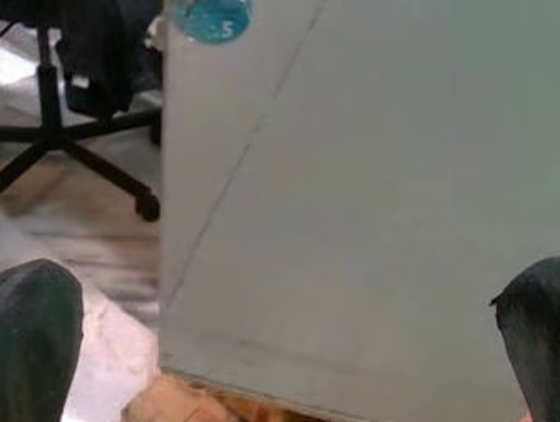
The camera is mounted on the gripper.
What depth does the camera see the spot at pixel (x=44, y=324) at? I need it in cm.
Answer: I'd say 8.3 cm.
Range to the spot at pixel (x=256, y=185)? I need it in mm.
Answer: About 638 mm from the camera.
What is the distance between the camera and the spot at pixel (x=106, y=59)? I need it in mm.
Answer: That's 1065 mm.
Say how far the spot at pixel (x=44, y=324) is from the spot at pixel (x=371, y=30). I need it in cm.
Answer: Straight line: 49.6 cm.
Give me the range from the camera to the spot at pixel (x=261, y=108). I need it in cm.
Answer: Estimated at 59.0 cm.
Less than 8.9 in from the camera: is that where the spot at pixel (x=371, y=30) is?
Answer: no
